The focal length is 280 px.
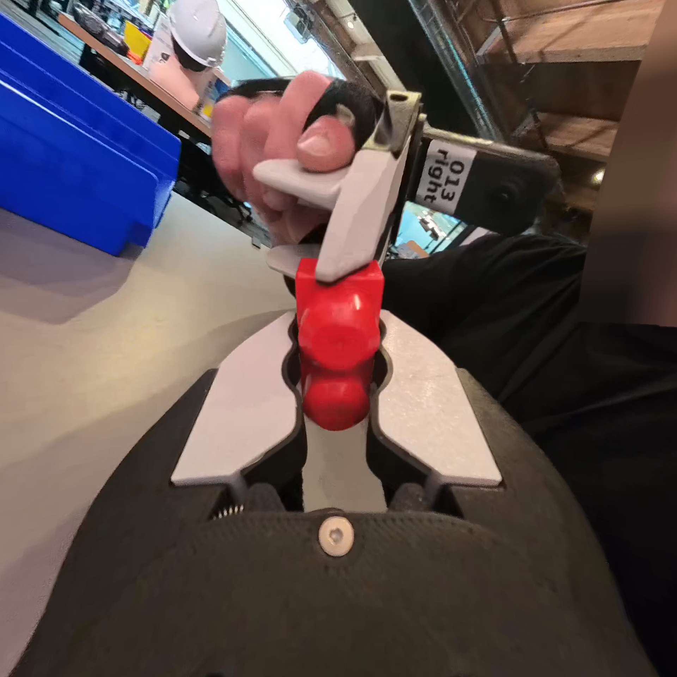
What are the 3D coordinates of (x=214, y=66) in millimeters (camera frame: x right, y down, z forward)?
(-529, -1164, 1215)

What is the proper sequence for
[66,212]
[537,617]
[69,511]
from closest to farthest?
[537,617]
[69,511]
[66,212]

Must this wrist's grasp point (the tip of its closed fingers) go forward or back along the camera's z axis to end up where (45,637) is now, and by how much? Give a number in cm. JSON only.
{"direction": "back", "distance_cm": 10.1}

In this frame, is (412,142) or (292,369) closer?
(292,369)

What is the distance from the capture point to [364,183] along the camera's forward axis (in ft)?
0.33

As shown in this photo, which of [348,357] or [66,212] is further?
[66,212]

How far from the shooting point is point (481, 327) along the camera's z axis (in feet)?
1.20

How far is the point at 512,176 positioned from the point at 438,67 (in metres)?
4.66

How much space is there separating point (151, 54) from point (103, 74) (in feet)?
0.83

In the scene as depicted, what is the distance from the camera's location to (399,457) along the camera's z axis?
2.62 inches

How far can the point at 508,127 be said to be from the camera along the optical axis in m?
3.96

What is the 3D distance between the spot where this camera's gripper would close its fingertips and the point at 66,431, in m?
0.17

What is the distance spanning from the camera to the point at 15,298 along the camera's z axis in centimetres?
20.2

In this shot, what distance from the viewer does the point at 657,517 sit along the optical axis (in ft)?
0.70

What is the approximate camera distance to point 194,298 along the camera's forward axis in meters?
0.34

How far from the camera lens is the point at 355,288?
97 millimetres

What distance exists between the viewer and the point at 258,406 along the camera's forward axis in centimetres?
7.9

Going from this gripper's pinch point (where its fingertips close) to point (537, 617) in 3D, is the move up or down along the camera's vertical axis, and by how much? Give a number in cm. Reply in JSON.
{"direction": "down", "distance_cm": 5.0}

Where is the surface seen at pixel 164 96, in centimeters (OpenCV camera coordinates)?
(-73.0, -101.1, 118.8)

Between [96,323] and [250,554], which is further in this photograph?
[96,323]

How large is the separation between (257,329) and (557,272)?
38.4 cm

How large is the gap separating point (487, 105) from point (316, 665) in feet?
16.33

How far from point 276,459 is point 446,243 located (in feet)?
14.27

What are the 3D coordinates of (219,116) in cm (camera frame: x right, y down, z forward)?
(-6.5, -12.0, 15.4)

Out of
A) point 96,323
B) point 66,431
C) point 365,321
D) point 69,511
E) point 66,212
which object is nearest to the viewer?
point 365,321

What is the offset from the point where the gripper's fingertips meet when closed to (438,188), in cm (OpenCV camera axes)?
(6.8, -9.1, 5.0)

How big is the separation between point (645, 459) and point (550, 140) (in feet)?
16.15
